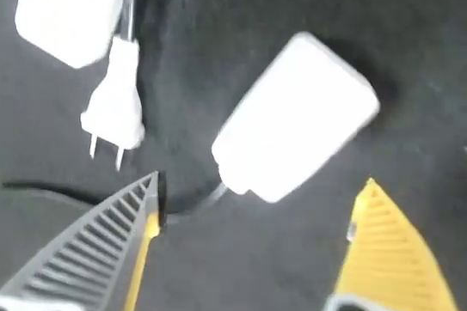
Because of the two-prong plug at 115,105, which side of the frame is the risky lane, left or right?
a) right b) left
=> b) left
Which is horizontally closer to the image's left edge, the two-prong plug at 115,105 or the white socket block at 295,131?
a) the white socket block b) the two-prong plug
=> b) the two-prong plug
